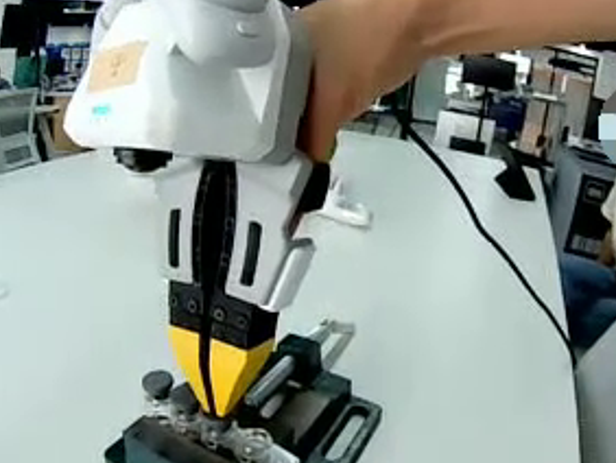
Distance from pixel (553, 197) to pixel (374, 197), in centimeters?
243.7
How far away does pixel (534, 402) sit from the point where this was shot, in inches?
13.3
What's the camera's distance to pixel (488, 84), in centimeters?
398.2
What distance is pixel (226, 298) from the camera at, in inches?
7.9
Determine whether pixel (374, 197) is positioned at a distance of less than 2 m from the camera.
yes
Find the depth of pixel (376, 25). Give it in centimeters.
17.4
